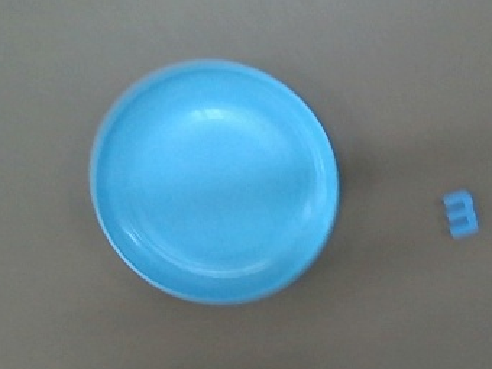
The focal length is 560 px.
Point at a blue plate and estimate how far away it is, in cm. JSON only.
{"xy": [216, 178], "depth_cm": 47.1}
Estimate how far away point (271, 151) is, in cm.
46.5
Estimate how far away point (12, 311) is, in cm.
50.8
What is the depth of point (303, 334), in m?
0.521
